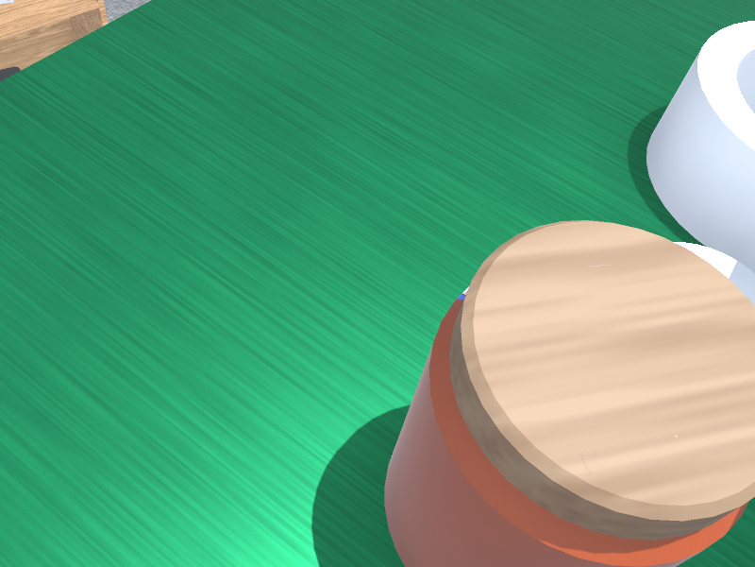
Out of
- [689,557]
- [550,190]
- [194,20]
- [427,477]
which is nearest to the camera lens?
[689,557]

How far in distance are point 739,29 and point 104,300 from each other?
0.279 m

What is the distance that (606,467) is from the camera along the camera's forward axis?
12.7cm

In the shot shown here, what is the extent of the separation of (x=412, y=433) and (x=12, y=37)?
1.702 metres

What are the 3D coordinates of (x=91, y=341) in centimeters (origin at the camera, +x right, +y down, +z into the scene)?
(-9.4, 1.9, 23.7)

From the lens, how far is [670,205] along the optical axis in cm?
30.5

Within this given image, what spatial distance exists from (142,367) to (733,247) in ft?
0.752

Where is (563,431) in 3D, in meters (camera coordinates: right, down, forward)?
(0.034, 0.027, 0.130)

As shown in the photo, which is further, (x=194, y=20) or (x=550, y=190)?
(x=194, y=20)

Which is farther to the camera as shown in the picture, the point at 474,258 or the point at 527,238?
the point at 474,258

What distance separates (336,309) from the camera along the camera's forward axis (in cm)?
25.7

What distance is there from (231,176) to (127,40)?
96 mm

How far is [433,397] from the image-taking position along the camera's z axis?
0.153 metres

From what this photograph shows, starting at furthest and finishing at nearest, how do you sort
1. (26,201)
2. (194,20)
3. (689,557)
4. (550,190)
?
(194,20), (550,190), (26,201), (689,557)

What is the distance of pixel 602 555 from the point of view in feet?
0.451

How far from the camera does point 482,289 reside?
0.147m

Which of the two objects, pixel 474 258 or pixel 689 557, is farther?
pixel 474 258

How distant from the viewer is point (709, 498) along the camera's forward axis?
0.415 ft

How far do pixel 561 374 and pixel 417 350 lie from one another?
4.57 inches

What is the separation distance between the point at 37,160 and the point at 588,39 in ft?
0.885

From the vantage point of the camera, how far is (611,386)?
5.40 inches

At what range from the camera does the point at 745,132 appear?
0.878 feet

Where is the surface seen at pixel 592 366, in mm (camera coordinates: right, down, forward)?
(41, 16, 139)
